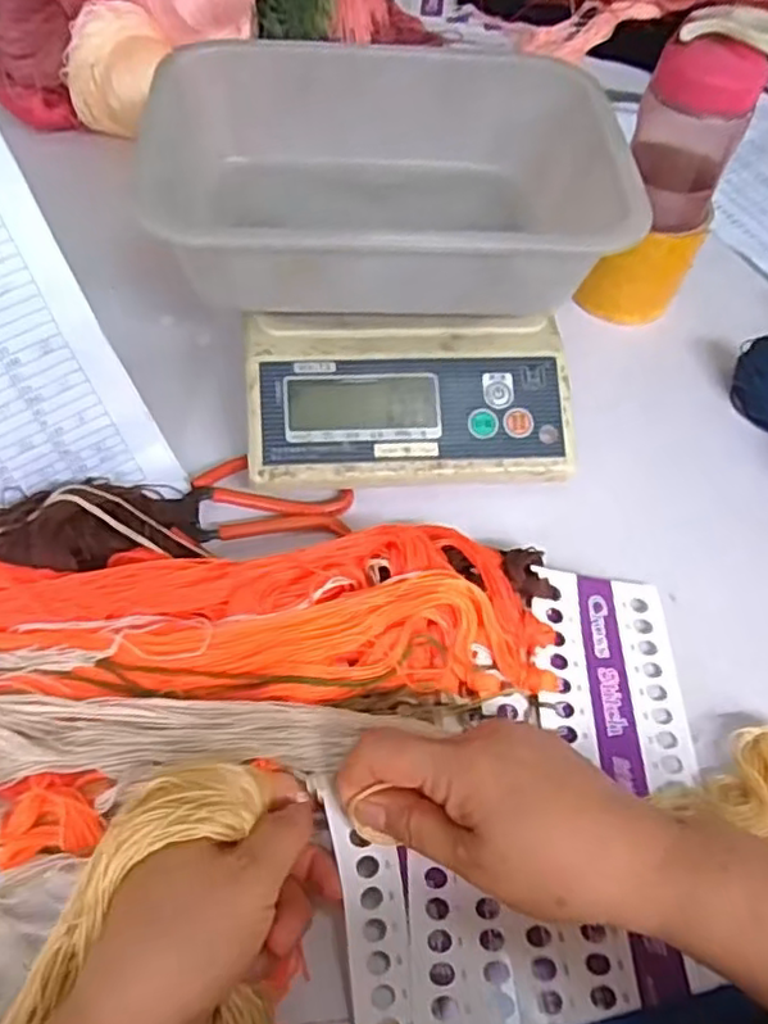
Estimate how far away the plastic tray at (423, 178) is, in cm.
49.9
